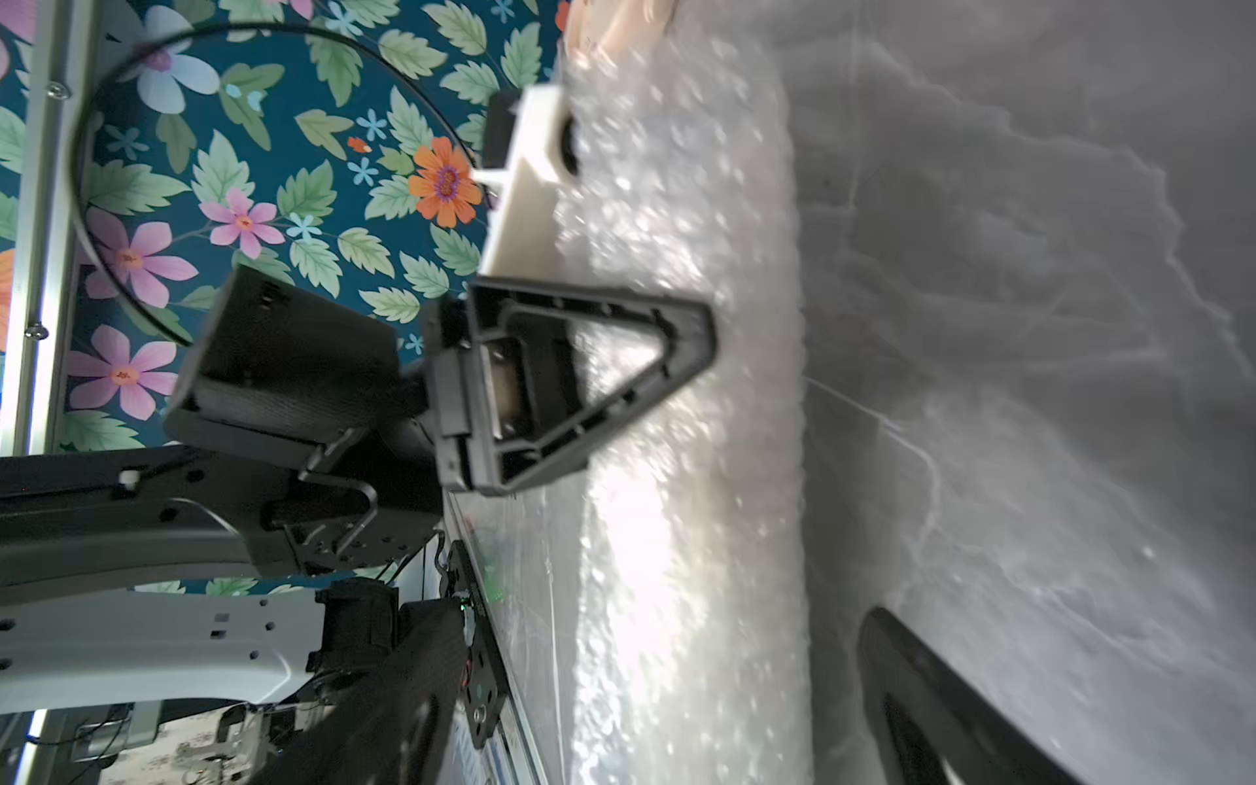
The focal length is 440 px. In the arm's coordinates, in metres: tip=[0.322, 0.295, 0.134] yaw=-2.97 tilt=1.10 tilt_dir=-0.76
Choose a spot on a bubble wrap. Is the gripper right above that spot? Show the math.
Bubble wrap: pixel (678, 216)
Going straight down, the gripper lands at: (889, 599)
Error right in the picture ≈ 0.011 m (as if seen from straight overhead; perspective puts the point's pixel left of the landing spot)
Error up in the picture ≈ 0.095 m
Picture right, in the arm's axes = (cos(yaw), sin(yaw)) = (cos(-2.97), sin(-2.97)) = (-0.985, -0.171)
Picture up, in the arm's axes = (-sin(yaw), cos(yaw)) = (0.171, -0.985)
Move = error right × picture right + error up × picture up = 0.011 × (-0.985, -0.171) + 0.095 × (0.171, -0.985) = (0.005, -0.095) m
Goal = tip + move = (0.322, 0.295) + (0.005, -0.095) = (0.327, 0.200) m
Distance to move = √(0.005² + (-0.095)²) = 0.095 m
Lined up (within 0.02 m)? 0.095 ≥ 0.02, so no
